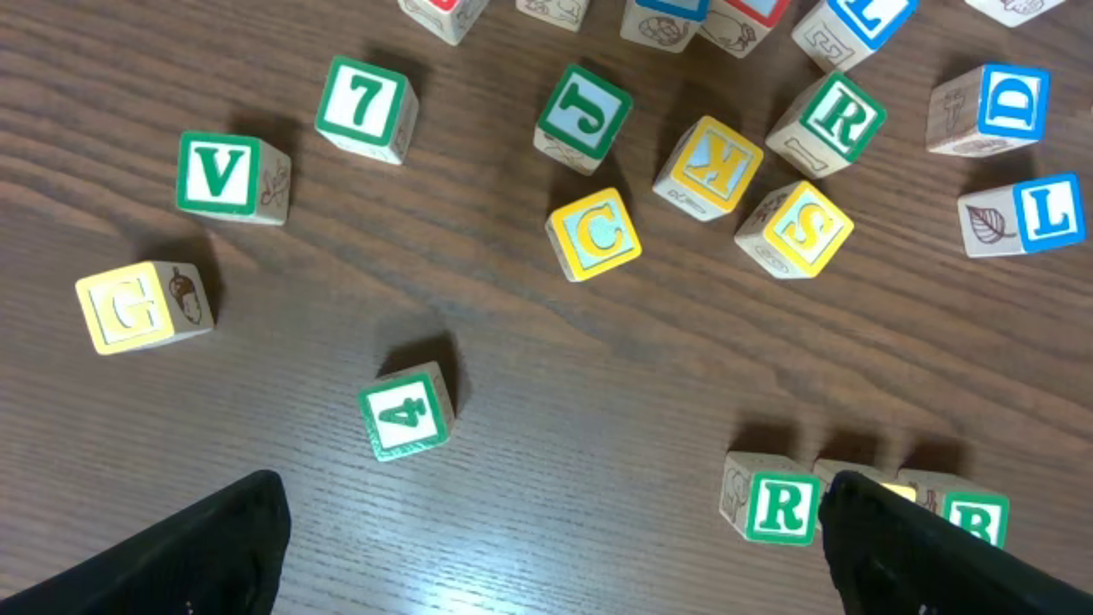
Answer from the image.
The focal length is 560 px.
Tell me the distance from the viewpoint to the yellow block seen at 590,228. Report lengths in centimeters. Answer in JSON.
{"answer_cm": 22.2}

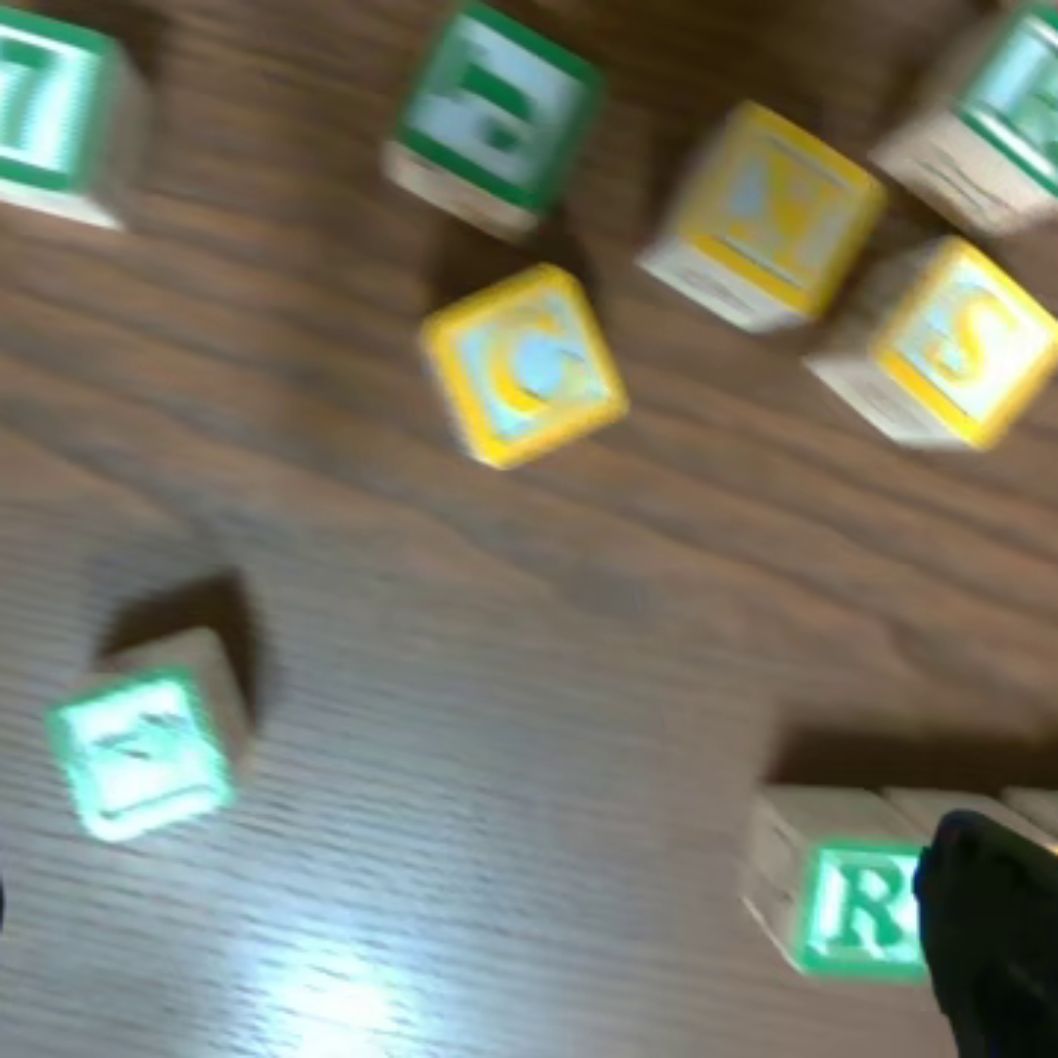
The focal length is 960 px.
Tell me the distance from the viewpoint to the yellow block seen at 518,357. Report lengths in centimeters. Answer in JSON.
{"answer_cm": 18.3}

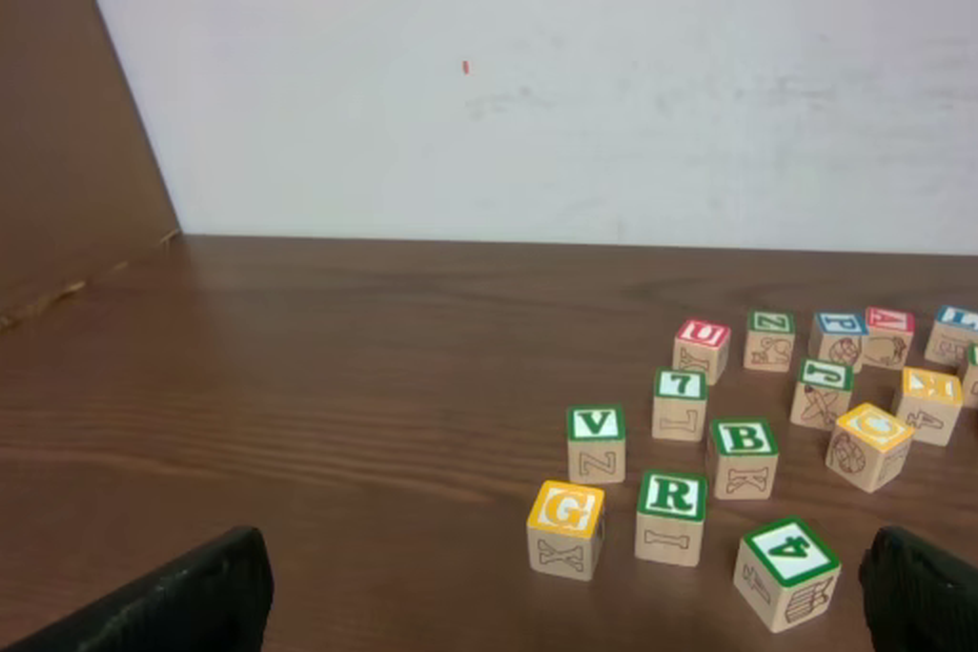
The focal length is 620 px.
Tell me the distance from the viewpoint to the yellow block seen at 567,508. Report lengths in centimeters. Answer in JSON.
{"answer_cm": 28.4}

